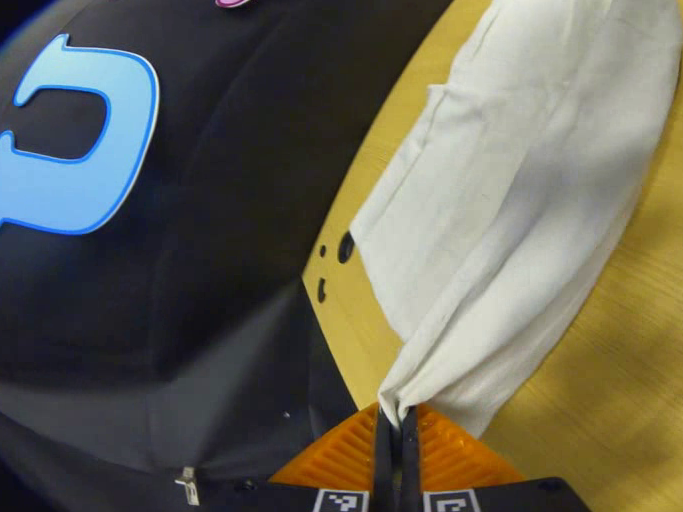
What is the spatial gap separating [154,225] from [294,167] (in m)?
0.24

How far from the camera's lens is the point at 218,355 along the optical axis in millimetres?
532

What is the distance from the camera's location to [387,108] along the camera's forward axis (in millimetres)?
498

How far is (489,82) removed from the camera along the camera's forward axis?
0.887ft

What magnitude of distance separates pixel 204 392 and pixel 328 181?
1.599 ft

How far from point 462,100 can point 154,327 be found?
586 millimetres

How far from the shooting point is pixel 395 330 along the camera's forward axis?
1.102ft

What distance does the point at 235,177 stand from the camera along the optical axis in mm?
454

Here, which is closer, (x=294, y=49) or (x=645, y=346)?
(x=645, y=346)

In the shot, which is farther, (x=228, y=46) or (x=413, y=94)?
(x=413, y=94)

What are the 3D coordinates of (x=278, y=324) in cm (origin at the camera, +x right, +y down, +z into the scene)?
(-12.4, 14.7, 59.4)

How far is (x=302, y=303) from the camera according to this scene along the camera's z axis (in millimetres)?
629

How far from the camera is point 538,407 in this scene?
165 millimetres

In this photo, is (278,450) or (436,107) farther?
(278,450)

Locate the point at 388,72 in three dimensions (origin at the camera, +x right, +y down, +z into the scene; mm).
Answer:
(66, -371, 479)

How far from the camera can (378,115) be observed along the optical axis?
0.52 meters

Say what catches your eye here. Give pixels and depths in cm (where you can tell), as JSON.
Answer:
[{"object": "trousers", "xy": [532, 168]}, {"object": "booth wall", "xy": [212, 198], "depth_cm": 44.9}]

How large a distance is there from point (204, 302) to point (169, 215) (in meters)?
0.18
